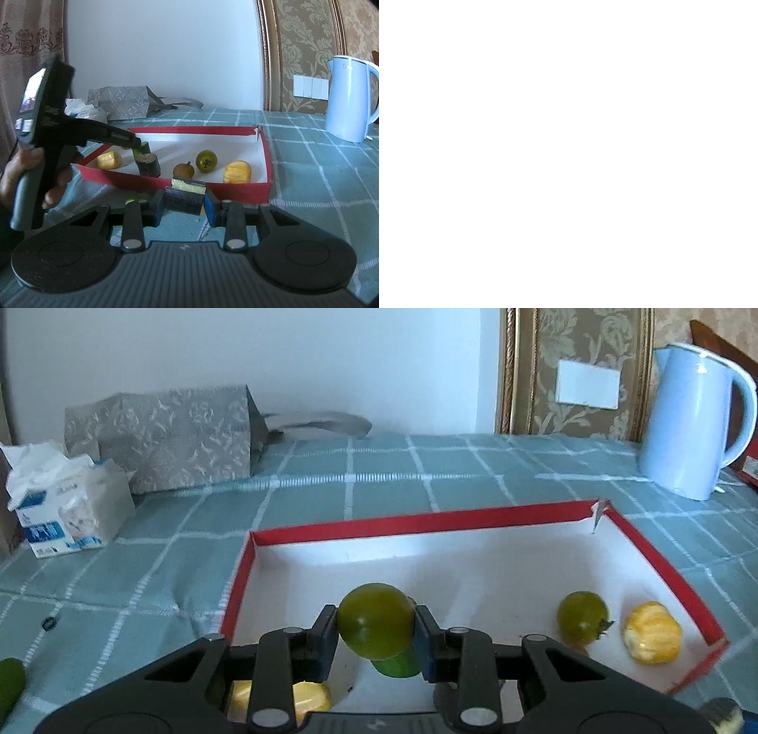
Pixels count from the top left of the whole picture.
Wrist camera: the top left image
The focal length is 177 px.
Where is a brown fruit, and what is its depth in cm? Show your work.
Pixel: (183, 170)
Opposite edges: (172, 170), (194, 170)
Size in the image = 194 − 172 = 22 px
Real size ≈ 3.2 cm
Distance from the camera = focal length × real size ÷ size in the image = 177 × 3.2 ÷ 22 = 25.7 cm
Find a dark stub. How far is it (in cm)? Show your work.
Pixel: (148, 164)
Opposite edges: (137, 166), (159, 164)
Size in the image = √((159 − 137)² + (166 − 164)²) = 22 px
Real size ≈ 3.5 cm
Distance from the camera = focal length × real size ÷ size in the image = 177 × 3.5 ÷ 22 = 28.2 cm
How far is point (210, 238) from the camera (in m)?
0.171
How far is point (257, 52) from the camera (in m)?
0.647
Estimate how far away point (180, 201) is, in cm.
13.9
